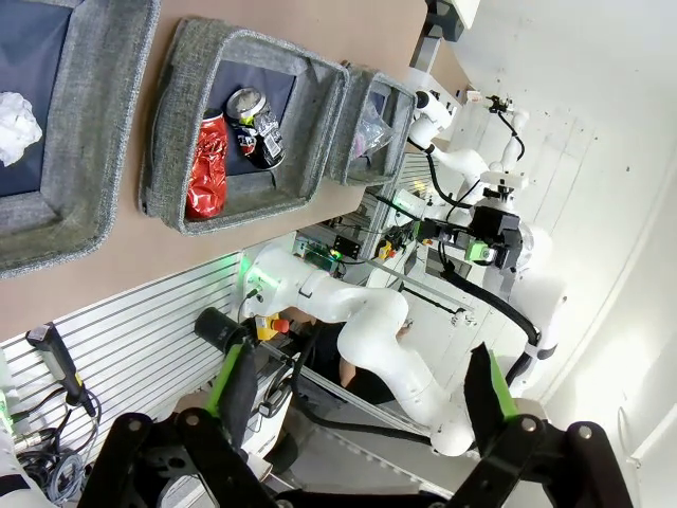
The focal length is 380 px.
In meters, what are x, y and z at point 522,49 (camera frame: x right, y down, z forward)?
(1.541, -1.820, 2.736)

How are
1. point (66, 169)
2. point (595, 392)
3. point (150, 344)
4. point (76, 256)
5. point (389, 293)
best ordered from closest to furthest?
point (76, 256) → point (66, 169) → point (150, 344) → point (389, 293) → point (595, 392)

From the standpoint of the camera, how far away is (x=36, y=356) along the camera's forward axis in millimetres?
434

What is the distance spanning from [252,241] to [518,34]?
3.277 m

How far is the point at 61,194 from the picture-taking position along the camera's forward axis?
0.278 meters

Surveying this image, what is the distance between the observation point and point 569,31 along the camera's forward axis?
8.101 ft

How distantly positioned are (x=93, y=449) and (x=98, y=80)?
76.0 centimetres

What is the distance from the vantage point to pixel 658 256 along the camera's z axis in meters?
2.281

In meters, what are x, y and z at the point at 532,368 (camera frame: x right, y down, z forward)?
(0.364, 0.211, 0.663)

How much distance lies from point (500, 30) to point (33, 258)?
11.892 ft

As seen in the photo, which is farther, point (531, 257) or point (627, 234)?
point (627, 234)

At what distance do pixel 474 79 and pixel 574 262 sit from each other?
1.825m

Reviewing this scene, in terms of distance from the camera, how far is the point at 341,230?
2.099m

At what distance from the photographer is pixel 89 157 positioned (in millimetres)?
272

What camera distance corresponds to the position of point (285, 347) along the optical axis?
116.6cm

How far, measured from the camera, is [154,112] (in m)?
0.345

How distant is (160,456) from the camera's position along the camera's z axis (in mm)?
87

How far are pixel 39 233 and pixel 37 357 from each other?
32.0 centimetres

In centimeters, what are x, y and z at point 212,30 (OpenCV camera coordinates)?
(-12.4, -21.5, 30.2)

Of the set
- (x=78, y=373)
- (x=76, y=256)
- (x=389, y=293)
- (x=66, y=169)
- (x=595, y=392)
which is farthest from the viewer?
(x=595, y=392)

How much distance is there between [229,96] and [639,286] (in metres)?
3.217

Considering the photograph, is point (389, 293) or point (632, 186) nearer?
point (389, 293)

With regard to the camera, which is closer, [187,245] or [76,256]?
[76,256]
